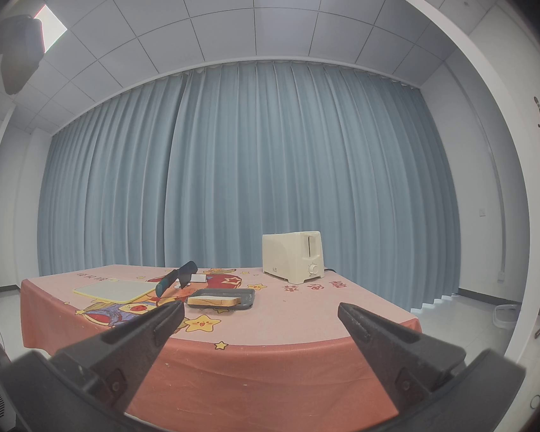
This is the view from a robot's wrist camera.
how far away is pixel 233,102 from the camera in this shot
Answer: 1.41 m or so.
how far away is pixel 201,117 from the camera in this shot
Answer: 1.37 m or so.
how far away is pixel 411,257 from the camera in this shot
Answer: 1.27 m or so.
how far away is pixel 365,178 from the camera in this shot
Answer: 1.33 m or so.
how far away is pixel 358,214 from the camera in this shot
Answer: 1.29 m or so.
